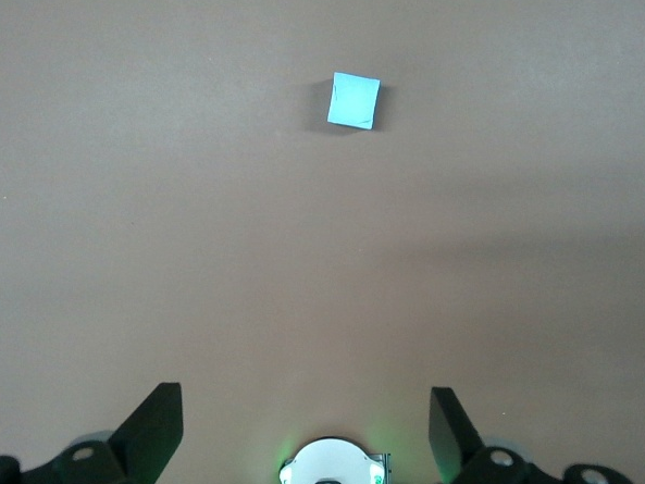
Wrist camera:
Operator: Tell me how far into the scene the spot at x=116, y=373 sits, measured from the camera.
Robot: approx. 0.722m
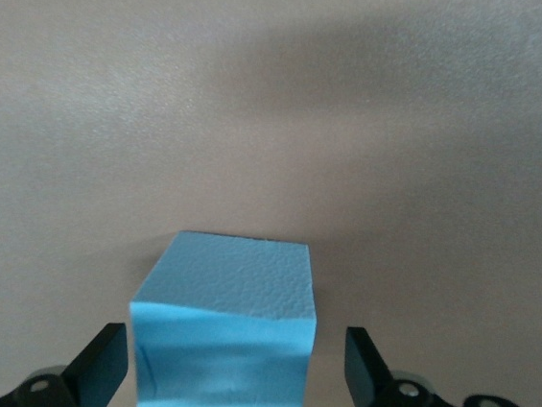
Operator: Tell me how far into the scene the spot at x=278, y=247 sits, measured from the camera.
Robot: approx. 0.155m
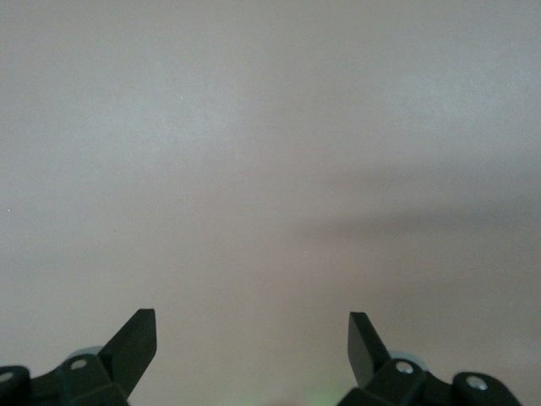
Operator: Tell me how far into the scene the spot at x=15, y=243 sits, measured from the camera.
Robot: approx. 0.606m
